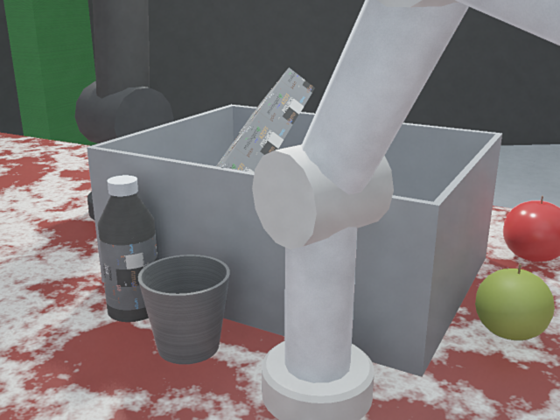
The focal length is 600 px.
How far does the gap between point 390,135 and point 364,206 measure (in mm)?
66

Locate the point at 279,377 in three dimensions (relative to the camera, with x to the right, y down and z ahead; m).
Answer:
(0.000, 0.140, 0.504)

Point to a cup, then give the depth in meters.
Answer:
(185, 314), 0.551 meters

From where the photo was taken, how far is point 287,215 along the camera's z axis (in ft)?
1.455

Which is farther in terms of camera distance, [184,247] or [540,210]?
[540,210]

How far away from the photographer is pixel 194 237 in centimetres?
64.5

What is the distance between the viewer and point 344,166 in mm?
415

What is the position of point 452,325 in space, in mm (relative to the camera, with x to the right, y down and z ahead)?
(185, 124, 647)

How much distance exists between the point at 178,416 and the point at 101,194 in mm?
293

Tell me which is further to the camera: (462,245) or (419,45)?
(462,245)

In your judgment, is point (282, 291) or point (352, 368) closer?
point (352, 368)

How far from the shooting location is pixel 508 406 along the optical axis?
1.716 ft

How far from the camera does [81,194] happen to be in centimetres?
105.2

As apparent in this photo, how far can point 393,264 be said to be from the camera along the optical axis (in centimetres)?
54.1

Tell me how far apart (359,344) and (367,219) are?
0.173m

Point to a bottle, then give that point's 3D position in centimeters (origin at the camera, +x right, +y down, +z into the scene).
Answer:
(125, 248), at (-15.9, 4.0, 62.3)

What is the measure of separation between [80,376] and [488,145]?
1.642 ft

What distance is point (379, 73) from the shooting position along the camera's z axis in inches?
14.46

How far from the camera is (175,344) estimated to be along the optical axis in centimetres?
56.8
